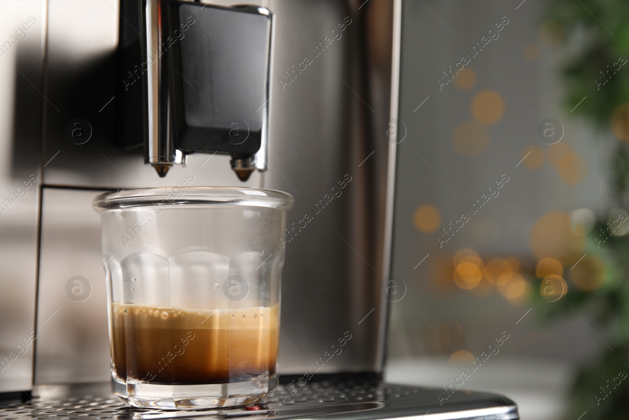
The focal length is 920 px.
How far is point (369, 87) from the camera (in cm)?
48.8
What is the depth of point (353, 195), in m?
0.481
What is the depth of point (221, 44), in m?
0.392
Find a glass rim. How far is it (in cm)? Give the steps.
Position in the image: (192, 197)
Opposite edges: (92, 201), (292, 197)
Size in the image = √((292 − 92)² + (201 − 197)²) = 200 px
Actual size ≈ 8.0 cm
Depth = focal length × actual size / size in the image = 920 × 8.0 / 200 = 36.8 cm
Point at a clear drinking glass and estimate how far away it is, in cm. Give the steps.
Position in the image: (192, 294)
Opposite edges: (190, 407), (194, 186)
Size in the image = √((194 − 190)² + (407 − 186)²) = 221 px
Actual size ≈ 8.8 cm
Depth = focal length × actual size / size in the image = 920 × 8.8 / 221 = 36.6 cm
